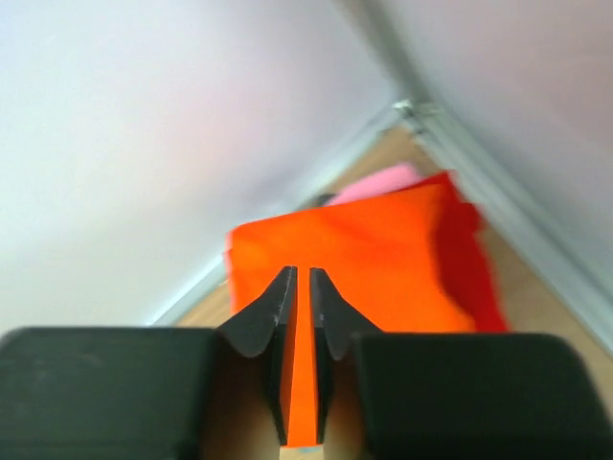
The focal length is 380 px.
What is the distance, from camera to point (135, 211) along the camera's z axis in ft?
1.35

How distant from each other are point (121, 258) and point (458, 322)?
1.278ft

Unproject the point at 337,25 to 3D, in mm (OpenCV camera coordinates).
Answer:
(28, -192, 351)

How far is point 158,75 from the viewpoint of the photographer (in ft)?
1.00

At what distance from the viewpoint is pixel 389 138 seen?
459 mm

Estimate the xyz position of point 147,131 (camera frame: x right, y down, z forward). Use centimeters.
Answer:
(-14.7, -9.0, 34.2)

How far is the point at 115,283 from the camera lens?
1.627 ft

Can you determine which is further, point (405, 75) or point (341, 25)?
point (405, 75)

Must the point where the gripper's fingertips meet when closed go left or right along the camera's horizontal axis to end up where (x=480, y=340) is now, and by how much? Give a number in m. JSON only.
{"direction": "right", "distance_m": 0.019}

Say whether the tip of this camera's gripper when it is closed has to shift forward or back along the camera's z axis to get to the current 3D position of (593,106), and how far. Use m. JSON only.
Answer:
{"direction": "forward", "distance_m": 0.033}

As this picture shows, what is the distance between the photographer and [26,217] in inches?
13.71

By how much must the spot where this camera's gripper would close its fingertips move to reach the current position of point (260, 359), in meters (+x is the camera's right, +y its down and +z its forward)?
(-0.005, 0.002, -0.092)

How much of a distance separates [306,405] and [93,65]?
32.5 cm

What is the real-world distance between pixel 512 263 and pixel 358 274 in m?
0.16

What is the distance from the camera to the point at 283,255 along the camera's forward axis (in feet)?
1.21

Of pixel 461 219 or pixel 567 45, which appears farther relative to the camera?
pixel 461 219

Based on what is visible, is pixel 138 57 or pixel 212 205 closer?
pixel 138 57

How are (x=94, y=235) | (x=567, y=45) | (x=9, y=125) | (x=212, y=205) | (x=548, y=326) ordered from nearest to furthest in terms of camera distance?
(x=567, y=45), (x=9, y=125), (x=548, y=326), (x=94, y=235), (x=212, y=205)

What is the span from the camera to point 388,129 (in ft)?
1.58

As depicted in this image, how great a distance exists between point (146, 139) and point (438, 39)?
266mm

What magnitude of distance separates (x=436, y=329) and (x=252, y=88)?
0.891 ft

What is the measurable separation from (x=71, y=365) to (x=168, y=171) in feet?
1.27

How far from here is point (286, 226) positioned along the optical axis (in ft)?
1.25

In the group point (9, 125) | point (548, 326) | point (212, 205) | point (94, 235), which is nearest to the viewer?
point (9, 125)

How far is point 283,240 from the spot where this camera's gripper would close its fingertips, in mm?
227

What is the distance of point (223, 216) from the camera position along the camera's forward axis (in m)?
0.50

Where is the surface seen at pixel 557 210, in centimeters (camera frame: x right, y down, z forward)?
(22.5, -1.7, 33.4)
